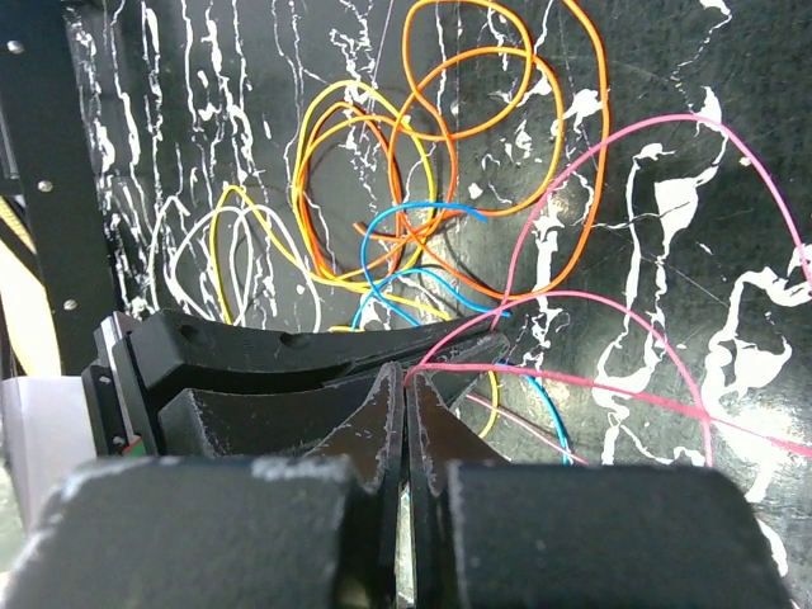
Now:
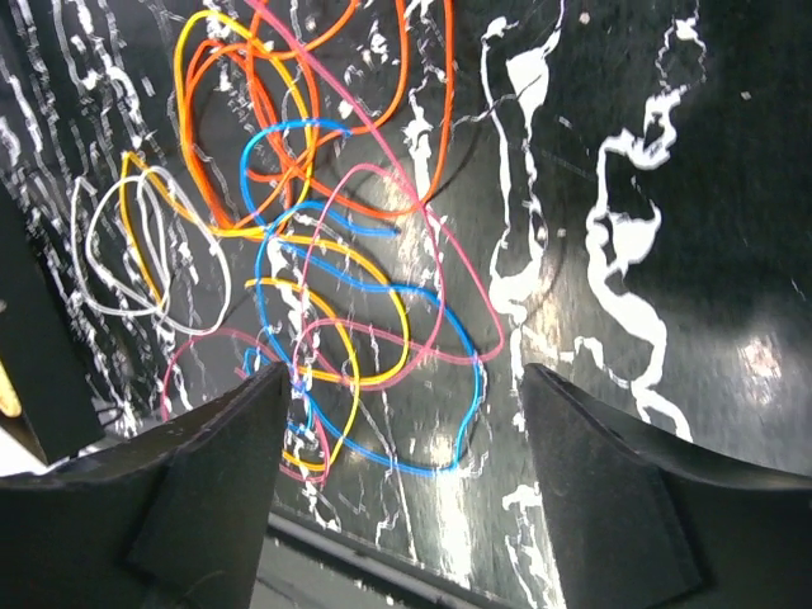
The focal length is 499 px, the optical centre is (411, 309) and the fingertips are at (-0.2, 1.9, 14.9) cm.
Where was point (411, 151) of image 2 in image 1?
[538, 242]
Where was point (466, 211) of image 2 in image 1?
[584, 308]
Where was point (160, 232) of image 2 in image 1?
[249, 263]
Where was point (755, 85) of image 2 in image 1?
out of view
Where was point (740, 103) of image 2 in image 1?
out of view
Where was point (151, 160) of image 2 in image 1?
[253, 195]
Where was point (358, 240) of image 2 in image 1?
[464, 311]
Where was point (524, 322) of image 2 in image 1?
[624, 422]
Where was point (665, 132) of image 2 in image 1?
[809, 279]
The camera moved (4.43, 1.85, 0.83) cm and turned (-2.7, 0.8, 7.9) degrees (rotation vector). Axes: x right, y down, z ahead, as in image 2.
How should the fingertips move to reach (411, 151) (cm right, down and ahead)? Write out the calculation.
Same point in image 1: (538, 242)
Lens distortion: small
Corrected for the turn = (538, 242) rotated by (2.7, -0.8, -7.9) degrees = (520, 202)
Shift in x = 520 - 411 = 109 px
Pixels from centre = 520 - 411 = 109 px
Depth = (focal length × move right - pixels from centre × move ahead) / shift = (499 × 4.43 - 109 × 0.83) / 109 = (2210.57 - 90.47) / 109 = 2120.1 / 109 = 19.5 cm
Right of the camera = (x - centre x) × depth / focal length = (411 - 411) × 19.5 / 499 = 0.0 cm
Down from the camera = (y - centre y) × depth / focal length = (151 - 309) × 19.5 / 499 = -6.2 cm
From the fingertips = (right, down, depth) - fingertips = (0.0, -6.2, 19.5) - (-0.2, 1.9, 14.9) = (0.2, -8.1, 4.6) cm
Is that point where the fingertips would close? no
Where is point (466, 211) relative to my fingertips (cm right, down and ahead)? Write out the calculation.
Same point in image 1: (584, 308)
Lens distortion: small
Corrected for the turn = (584, 308) rotated by (2.7, -0.8, -7.9) degrees = (573, 261)
Shift in x = 573 - 466 = 107 px
Pixels from centre = 573 - 411 = 162 px
Depth = (focal length × move right - pixels from centre × move ahead) / shift = (499 × 4.43 - 162 × 0.83) / 107 = (2210.57 - 134.46) / 107 = 2076.11 / 107 = 19.4 cm
Right of the camera = (x - centre x) × depth / focal length = (466 - 411) × 19.4 / 499 = 2.1 cm
Down from the camera = (y - centre y) × depth / focal length = (211 - 309) × 19.4 / 499 = -3.8 cm
From the fingertips = (right, down, depth) - fingertips = (2.1, -3.8, 19.4) - (-0.2, 1.9, 14.9) = (2.3, -5.7, 4.5) cm
Is that point where the fingertips would close? no
